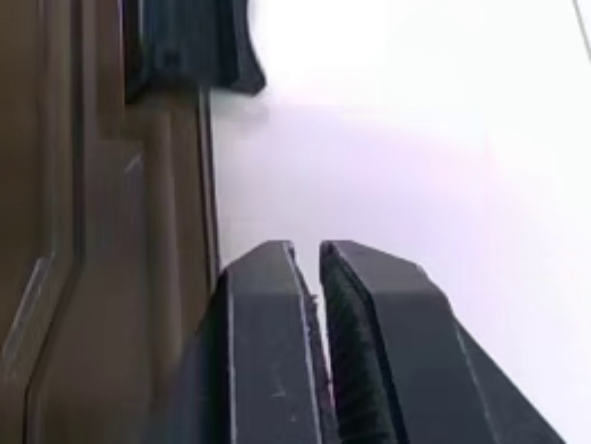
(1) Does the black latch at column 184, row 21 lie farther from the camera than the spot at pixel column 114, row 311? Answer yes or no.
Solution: yes
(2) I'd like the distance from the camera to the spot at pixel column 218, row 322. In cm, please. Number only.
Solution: 7.8
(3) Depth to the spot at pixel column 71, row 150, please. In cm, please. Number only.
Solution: 16.0
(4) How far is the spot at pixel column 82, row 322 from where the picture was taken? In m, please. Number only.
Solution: 0.149
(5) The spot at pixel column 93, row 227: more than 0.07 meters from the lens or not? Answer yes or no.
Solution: yes
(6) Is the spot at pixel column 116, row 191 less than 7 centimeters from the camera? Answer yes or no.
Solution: no
